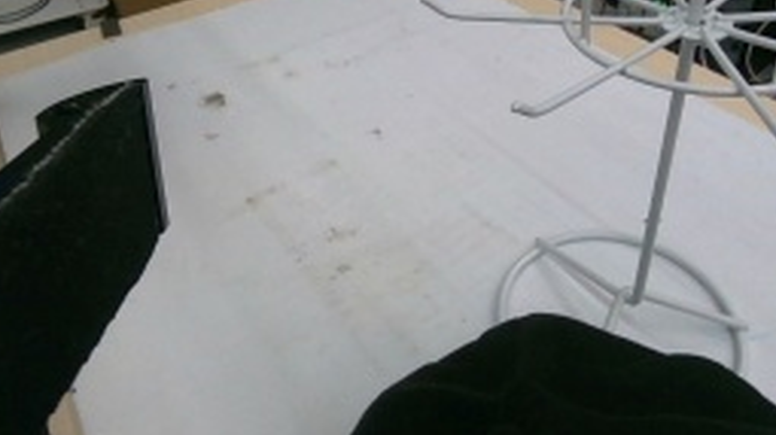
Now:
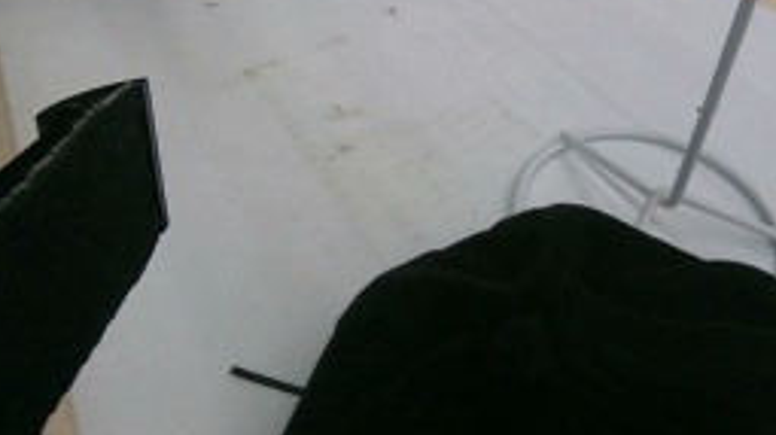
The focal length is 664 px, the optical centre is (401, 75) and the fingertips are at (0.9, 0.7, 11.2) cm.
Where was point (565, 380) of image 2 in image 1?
out of view
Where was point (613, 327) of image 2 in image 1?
[578, 428]
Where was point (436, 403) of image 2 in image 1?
out of view
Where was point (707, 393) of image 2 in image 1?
out of view
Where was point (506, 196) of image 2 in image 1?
[491, 303]
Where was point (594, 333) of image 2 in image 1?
[564, 434]
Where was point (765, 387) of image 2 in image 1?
out of view
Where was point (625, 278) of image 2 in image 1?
[593, 379]
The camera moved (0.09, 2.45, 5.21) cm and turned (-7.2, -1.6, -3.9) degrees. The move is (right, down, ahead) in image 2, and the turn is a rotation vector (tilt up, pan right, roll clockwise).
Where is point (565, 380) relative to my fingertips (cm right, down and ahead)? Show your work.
Same point in image 1: out of view, so can't triangulate
Depth ≈ 16.5 cm
Right of the camera = (x − centre x) × depth ÷ focal length = (565 − 401) × 16.5 ÷ 664 = 4.1 cm
Down from the camera = (y − centre y) × depth ÷ focal length = (380 − 75) × 16.5 ÷ 664 = 7.6 cm
From the fingertips = (right, down, depth) − fingertips = (4.1, 7.6, 16.5) − (0.9, 0.7, 11.2) = (3.2, 6.9, 5.3) cm
Between the fingers? no
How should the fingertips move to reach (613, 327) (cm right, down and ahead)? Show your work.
Same point in image 1: (578, 428)
Lens distortion: small
Corrected for the turn = (578, 428) rotated by (7.2, 1.6, 3.9) degrees = (567, 340)
Parallax in x = 567 − 613 = -46 px
Pixels from centre = 567 − 401 = 166 px
Depth = (focal length × move right − pixels from centre × move ahead) ÷ parallax = (664 × 0.09 − 166 × 5.21) ÷ (-46) = (59.76 − 864.86) ÷ (-46) = -805.1 ÷ (-46) = 17.5 cm
Right of the camera = (x − centre x) × depth ÷ focal length = (613 − 401) × 17.5 ÷ 664 = 5.6 cm
Down from the camera = (y − centre y) × depth ÷ focal length = (327 − 75) × 17.5 ÷ 664 = 6.6 cm
From the fingertips = (right, down, depth) − fingertips = (5.6, 6.6, 17.5) − (0.9, 0.7, 11.2) = (4.7, 5.9, 6.3) cm
Between the fingers? no
